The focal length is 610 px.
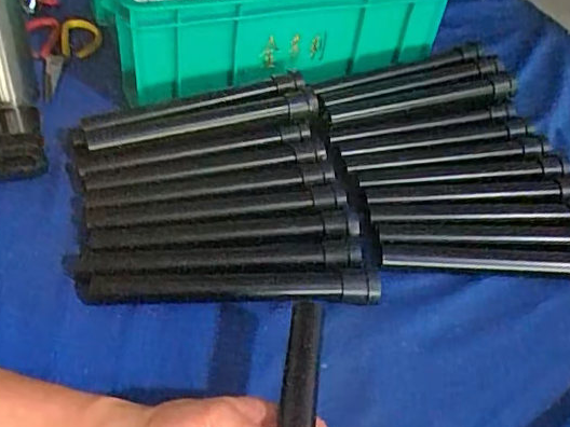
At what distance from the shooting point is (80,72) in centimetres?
73.2

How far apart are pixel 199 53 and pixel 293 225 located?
0.222 metres

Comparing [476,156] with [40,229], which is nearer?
[40,229]

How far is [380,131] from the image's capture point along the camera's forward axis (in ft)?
2.236

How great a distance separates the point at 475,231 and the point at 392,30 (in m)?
0.281

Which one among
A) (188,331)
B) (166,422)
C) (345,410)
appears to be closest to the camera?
(166,422)

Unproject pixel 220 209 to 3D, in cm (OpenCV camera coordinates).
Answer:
(-6.1, -0.4, 57.9)

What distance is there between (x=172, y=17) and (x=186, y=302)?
28.4 cm

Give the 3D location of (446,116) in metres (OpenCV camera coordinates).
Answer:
(0.188, -0.113, 0.706)

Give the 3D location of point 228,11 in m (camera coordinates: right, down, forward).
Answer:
(-0.057, -0.205, 0.612)

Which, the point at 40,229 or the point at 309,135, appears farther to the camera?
the point at 309,135

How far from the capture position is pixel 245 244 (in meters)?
0.551

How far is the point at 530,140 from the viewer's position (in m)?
0.707

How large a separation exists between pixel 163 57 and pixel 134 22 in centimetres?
5.3

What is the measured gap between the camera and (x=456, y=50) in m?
0.766

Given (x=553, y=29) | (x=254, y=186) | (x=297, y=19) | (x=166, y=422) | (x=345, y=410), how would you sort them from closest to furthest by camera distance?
(x=166, y=422) → (x=345, y=410) → (x=254, y=186) → (x=297, y=19) → (x=553, y=29)

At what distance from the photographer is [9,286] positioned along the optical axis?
0.546 m

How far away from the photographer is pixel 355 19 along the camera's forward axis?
700 mm

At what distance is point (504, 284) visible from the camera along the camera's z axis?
0.568 meters

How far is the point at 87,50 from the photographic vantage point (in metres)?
0.760

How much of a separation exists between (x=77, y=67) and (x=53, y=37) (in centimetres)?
7.6

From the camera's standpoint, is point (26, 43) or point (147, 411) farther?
point (26, 43)

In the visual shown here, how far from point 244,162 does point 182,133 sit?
0.069 meters
